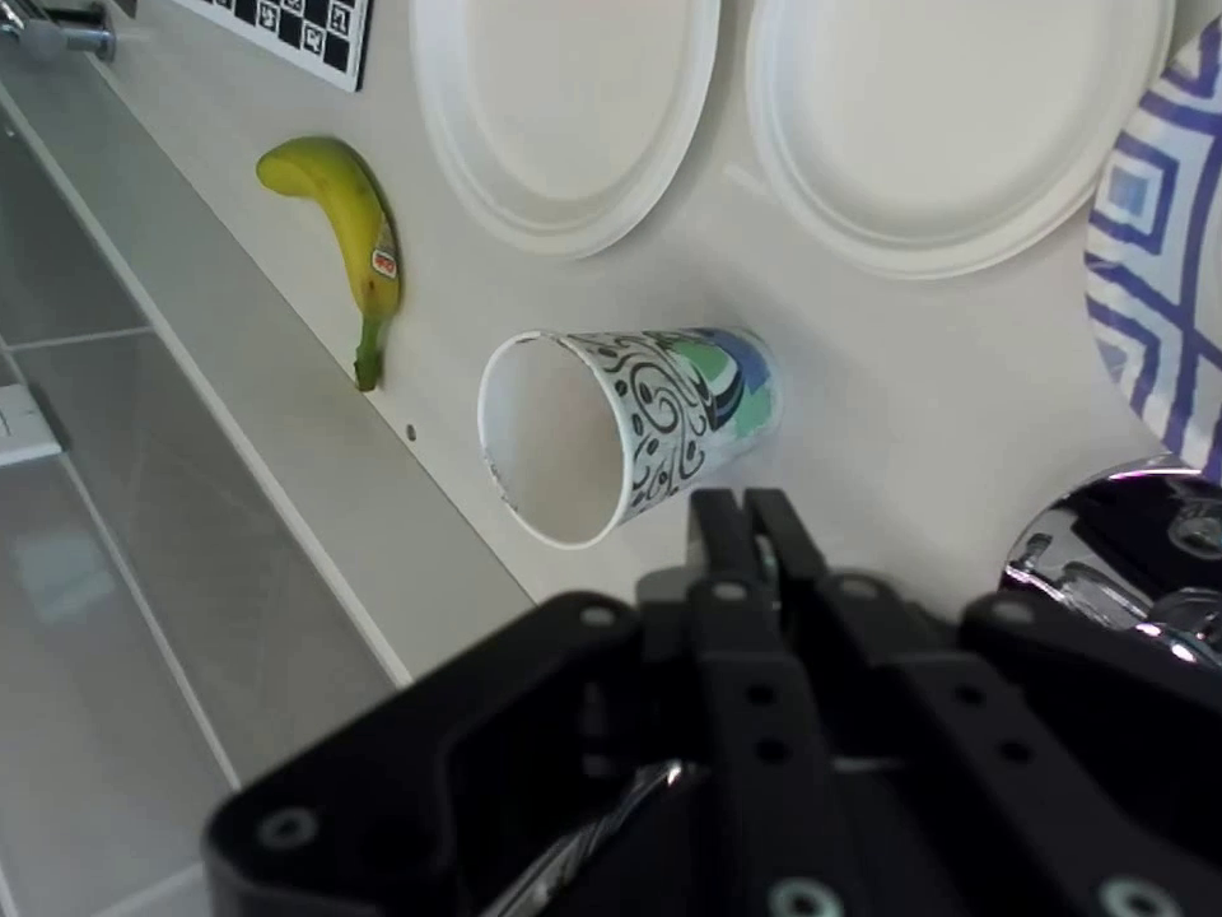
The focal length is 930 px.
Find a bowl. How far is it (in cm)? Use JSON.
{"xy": [1144, 313], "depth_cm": 27.5}
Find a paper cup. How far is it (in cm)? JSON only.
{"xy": [680, 409], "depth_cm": 35.7}
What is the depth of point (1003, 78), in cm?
31.4
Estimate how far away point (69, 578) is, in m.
0.521
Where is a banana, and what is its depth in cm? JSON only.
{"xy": [344, 228], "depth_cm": 59.9}
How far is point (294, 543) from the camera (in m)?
0.583
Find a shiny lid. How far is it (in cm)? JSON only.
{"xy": [1183, 573], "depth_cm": 29.7}
